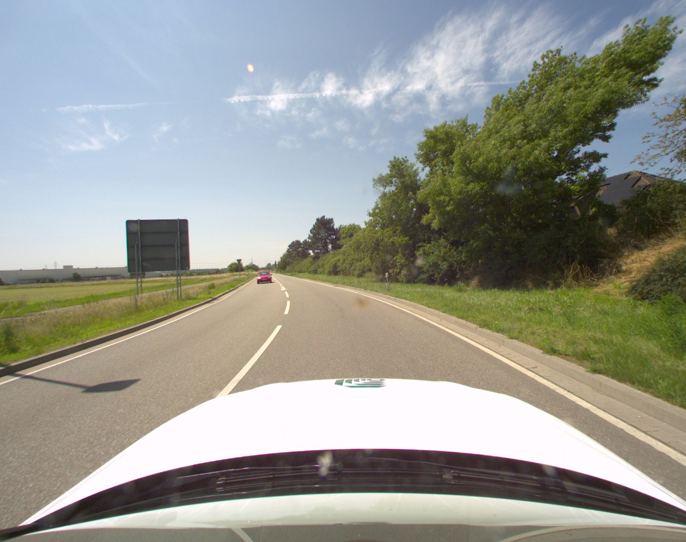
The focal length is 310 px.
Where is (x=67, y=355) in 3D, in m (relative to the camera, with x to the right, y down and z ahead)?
(-5.78, 1.74, 6.79)

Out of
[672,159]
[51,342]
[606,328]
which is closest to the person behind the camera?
[606,328]

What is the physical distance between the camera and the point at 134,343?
7598 millimetres

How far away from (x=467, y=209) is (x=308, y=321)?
11.1 metres

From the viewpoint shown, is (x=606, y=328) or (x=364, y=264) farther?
(x=364, y=264)

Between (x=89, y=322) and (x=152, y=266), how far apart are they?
29.6 feet

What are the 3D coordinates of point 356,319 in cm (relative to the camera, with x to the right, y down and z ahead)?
(41, 135, 884)

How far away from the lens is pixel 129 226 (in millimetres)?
18188

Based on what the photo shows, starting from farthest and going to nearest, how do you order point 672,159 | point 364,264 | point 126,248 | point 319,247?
point 319,247
point 364,264
point 126,248
point 672,159

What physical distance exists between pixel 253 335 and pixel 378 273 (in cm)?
2428

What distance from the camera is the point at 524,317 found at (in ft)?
23.6

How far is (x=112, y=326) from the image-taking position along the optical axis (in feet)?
31.7

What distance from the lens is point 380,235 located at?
79.7 feet

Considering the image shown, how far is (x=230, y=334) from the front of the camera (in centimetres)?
768

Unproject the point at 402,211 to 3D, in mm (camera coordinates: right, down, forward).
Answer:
(4838, -4723, 24405)

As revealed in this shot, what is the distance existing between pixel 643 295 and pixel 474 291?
578 centimetres

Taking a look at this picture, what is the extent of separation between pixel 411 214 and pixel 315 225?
159 feet

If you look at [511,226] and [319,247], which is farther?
[319,247]

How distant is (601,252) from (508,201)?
197 inches

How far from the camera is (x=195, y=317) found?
1132 cm

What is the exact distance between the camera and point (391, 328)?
735 centimetres

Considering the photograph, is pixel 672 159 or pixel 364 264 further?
pixel 364 264

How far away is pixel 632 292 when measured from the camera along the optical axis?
8.45m
